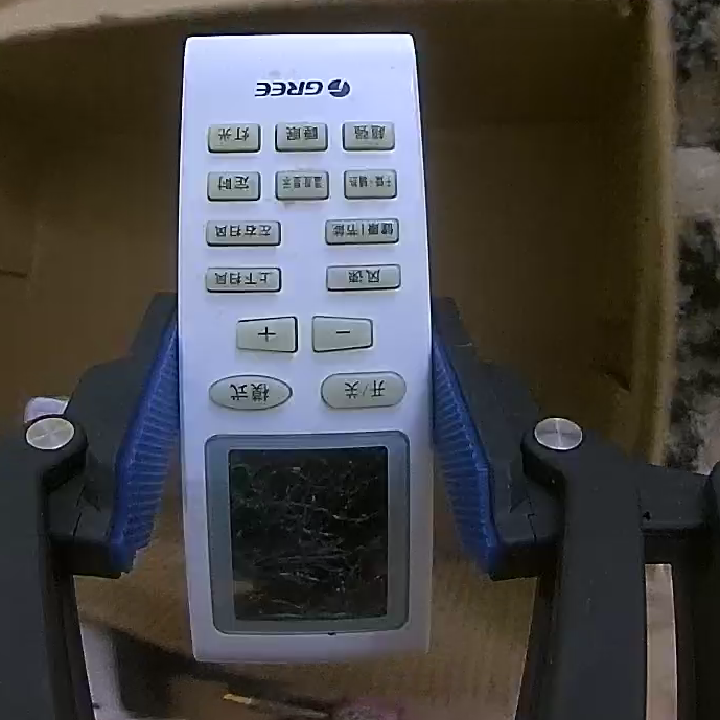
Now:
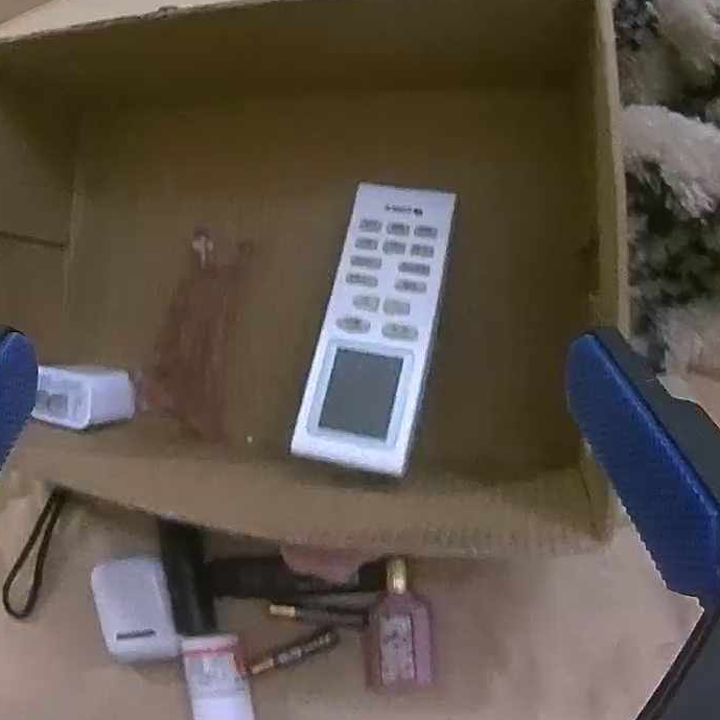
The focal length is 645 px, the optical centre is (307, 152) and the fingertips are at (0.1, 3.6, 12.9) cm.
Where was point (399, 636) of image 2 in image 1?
out of view
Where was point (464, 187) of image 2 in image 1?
[477, 240]
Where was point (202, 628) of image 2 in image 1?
[150, 708]
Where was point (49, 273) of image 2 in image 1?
[8, 304]
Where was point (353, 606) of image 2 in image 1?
[317, 701]
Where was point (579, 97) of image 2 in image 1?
[618, 137]
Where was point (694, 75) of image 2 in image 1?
out of view
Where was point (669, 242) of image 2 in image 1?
[715, 317]
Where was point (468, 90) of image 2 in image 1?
[486, 120]
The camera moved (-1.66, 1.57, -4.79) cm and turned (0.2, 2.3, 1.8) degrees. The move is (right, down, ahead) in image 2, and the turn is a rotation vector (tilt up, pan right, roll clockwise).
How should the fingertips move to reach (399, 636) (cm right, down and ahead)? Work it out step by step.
Same point in image 1: out of view, so can't triangulate
Depth ≈ 21.1 cm
Right of the camera ≈ 3.8 cm
Down from the camera ≈ 20.2 cm
Offset = (right, down, depth) - fingertips = (3.8, 20.2, 21.1) - (0.1, 3.6, 12.9) = (3.7, 16.6, 8.2) cm
Would the fingertips close on that exact spot? no
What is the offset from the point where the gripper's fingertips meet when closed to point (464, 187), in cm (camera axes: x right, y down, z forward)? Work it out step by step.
Same point in image 1: (477, 240)
Lens distortion: small
With the camera's turn undone = (477, 240) rotated by (-0.2, -2.3, -1.8) degrees = (452, 236)
Shift in y = 236 - 187 = 49 px
Pixels from centre = 236 - 152 = 84 px
Depth = (focal length * move down - pixels from centre * move ahead) / shift = (645 * 1.57 - 84 * (-4.79)) / 49 = (1012.65 - (-402.36)) / 49 = 1415.01 / 49 = 28.9 cm
Right of the camera ≈ 7.2 cm
Down from the camera ≈ 1.6 cm
Offset = (right, down, depth) - fingertips = (7.2, 1.6, 28.9) - (0.1, 3.6, 12.9) = (7.1, -2.0, 16.0) cm
Would the fingertips close on that exact spot? no
